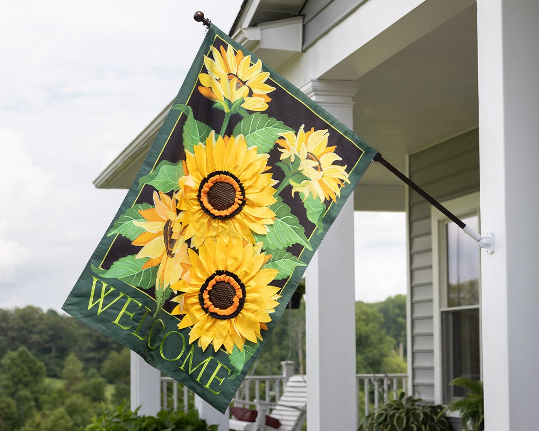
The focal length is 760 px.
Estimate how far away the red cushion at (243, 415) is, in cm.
858.6
